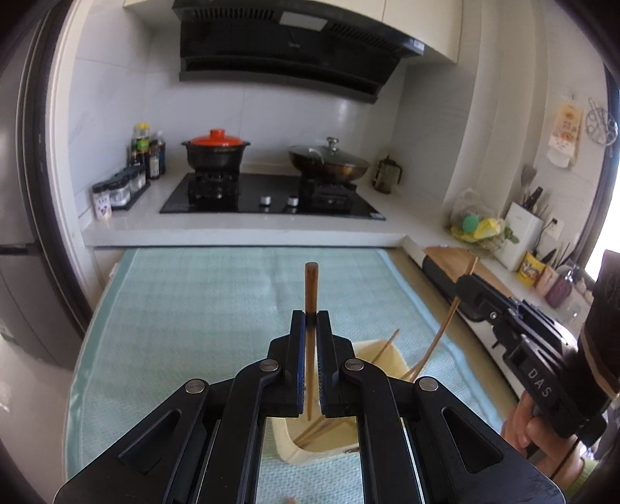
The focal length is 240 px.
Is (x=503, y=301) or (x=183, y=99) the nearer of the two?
(x=503, y=301)

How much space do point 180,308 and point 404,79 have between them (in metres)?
1.388

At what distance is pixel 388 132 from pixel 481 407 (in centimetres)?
125.5

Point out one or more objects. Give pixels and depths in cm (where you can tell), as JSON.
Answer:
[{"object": "dark wooden chopstick", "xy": [311, 283]}, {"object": "orange-lidded pot", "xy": [216, 149], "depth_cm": 67.2}, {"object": "cream holder box", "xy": [394, 363], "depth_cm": 27.4}, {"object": "light green mat", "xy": [193, 310], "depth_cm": 42.8}, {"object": "black stove", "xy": [271, 197]}, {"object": "lidded wok", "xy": [329, 161], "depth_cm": 74.3}]

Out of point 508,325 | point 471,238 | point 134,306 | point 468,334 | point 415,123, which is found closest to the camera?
point 508,325

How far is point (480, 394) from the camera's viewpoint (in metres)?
0.340

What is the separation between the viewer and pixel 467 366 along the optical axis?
401 millimetres

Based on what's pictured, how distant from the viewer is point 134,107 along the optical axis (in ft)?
2.140

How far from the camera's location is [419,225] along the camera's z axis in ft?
2.779

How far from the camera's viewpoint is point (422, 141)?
0.910 m

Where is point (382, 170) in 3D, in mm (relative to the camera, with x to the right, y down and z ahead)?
(375, -433, 1115)

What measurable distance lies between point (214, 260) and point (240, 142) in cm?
43.2

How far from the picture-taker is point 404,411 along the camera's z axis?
0.206 ft

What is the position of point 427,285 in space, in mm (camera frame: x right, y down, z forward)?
(350, 84, 638)

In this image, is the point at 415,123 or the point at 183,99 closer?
the point at 183,99

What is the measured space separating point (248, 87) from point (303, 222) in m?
0.706

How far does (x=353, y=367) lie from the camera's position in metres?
0.077

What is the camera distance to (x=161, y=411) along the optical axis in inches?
2.02
